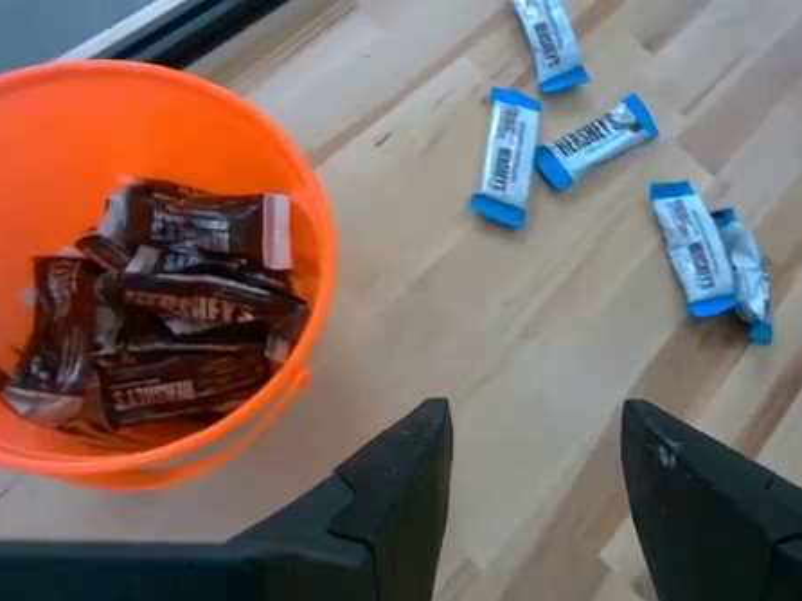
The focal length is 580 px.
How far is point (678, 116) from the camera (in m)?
0.413
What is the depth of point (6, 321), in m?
0.240
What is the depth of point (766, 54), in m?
0.448
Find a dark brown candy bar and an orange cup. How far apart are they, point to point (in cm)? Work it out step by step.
Dark brown candy bar: pixel (44, 393), depth ≈ 21.8 cm
Orange cup: pixel (31, 143), depth ≈ 22.1 cm
Gap in the image plane ≈ 9.6 cm
Depth gap = 22.1 − 21.8 = 0.3 cm
Distance = √(gap in the image plane² + depth gap²) = √(9.6² + 0.3²) = 9.6 cm
